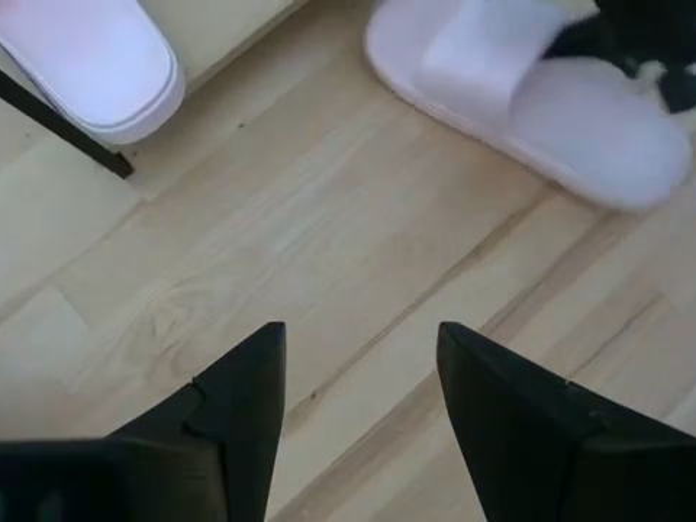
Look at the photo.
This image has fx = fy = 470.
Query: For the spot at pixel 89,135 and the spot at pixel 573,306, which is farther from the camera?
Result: The spot at pixel 573,306.
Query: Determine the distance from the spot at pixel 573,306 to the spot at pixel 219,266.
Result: 271 mm.
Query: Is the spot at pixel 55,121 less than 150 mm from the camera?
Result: No.
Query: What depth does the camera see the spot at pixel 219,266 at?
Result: 349 mm.
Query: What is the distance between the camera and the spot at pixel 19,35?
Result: 288 mm.
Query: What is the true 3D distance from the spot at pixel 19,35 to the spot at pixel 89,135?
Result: 82 mm.
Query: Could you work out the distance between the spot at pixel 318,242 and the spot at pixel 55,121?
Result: 186 mm.
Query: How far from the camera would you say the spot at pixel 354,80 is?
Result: 375 mm.
